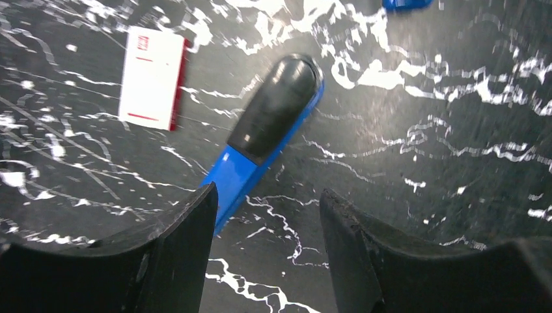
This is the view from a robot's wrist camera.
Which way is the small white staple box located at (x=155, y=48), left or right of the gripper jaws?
left
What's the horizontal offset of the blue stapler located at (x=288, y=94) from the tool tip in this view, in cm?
right: 1.2 cm
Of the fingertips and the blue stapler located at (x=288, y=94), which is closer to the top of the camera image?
the blue stapler located at (x=288, y=94)
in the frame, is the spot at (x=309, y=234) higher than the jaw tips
no
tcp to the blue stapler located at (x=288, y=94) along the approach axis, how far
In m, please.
0.040 m
